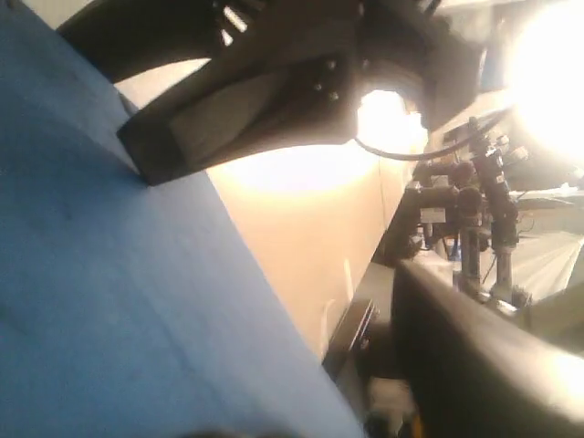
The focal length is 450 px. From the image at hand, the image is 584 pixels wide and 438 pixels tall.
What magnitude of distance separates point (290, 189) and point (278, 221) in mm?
42

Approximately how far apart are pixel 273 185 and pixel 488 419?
30.4 centimetres

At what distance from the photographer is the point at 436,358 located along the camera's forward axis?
96 mm

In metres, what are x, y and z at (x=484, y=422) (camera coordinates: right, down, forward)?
(0.032, 0.037, 0.075)

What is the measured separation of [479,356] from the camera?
0.257 feet

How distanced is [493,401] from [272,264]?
0.946ft

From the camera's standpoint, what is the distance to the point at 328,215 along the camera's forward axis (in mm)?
495

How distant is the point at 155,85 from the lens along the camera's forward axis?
23.1 centimetres

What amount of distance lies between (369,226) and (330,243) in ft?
0.61

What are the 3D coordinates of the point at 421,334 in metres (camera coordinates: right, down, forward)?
(0.030, 0.031, 0.104)

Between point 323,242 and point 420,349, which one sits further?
point 323,242

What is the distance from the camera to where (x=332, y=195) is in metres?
0.51

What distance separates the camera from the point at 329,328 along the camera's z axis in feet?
1.54

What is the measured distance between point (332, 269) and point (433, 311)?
0.40 metres

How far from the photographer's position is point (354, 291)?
1.846 ft

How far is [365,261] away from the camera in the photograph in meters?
0.63

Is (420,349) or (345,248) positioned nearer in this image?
(420,349)

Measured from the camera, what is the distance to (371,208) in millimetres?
688

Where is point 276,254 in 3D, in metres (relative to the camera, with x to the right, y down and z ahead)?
(-0.011, 0.045, 0.367)
